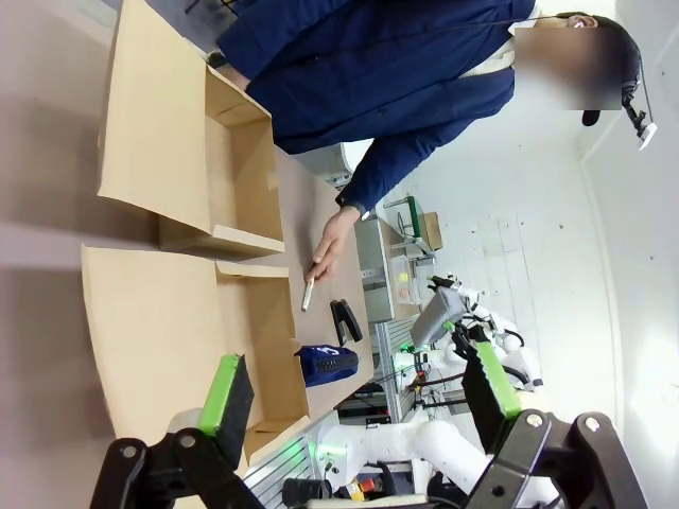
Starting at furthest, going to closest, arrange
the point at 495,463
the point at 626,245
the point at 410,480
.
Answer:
the point at 626,245 > the point at 410,480 > the point at 495,463

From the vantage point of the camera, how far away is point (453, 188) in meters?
3.392

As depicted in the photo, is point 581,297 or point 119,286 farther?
point 581,297

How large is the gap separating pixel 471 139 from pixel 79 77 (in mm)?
3242

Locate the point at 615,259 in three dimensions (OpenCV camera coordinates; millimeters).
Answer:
(2282, -7, 2610)

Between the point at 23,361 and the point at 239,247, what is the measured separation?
0.320m

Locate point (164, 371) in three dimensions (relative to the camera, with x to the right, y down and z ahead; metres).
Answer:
(-0.147, 0.094, 0.293)

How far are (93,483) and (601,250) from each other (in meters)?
3.569

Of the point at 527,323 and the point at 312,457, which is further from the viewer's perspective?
the point at 527,323

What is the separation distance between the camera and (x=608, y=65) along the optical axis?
21.26 inches

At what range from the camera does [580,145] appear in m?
2.927

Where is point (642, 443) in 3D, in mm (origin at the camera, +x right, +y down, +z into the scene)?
(2393, 1452, 2098)

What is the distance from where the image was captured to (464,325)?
1125mm

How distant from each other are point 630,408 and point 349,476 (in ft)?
9.249

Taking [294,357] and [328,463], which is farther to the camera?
[328,463]

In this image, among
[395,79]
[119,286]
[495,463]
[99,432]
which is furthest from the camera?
[395,79]

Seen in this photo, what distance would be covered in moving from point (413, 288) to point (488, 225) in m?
1.254

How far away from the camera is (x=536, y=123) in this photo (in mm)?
2812

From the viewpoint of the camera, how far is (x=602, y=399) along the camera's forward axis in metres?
2.622

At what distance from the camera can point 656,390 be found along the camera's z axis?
6.521 feet

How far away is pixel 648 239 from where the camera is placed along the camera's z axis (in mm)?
2078

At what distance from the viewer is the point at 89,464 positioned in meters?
0.283

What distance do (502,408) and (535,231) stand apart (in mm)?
3411
